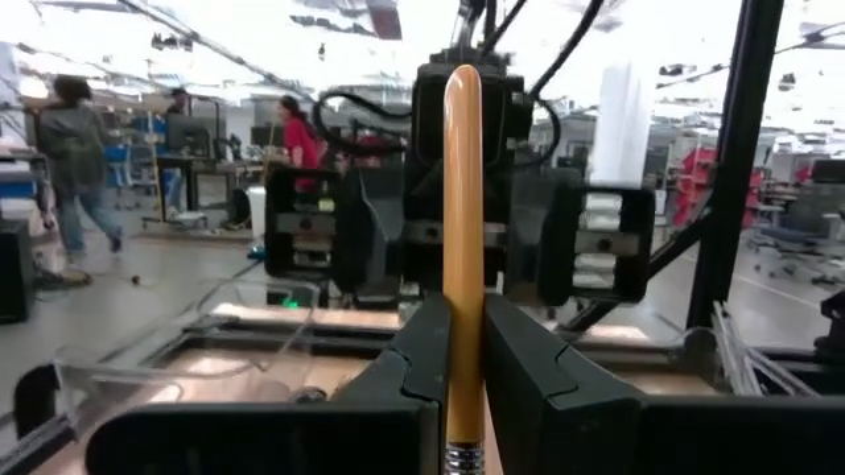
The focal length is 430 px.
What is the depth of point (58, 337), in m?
2.511
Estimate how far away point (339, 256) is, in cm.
20.0
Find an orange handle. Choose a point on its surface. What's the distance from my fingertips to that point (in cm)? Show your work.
Where the fingertips would meet: pixel (465, 315), depth: about 11.0 cm
Orange handle: pixel (462, 103), depth: about 11.1 cm
Ahead = object depth - fingertip depth = 11.1 - 11.0 = 0.1 cm
Right of the fingertips: about 0.0 cm
Down from the fingertips: about -5.5 cm
Straight-line distance = sqrt(ahead^2 + right^2 + down^2) = sqrt(0.1^2 + 0.0^2 + (-5.5)^2) = 5.5 cm
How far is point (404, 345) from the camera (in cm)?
7.6
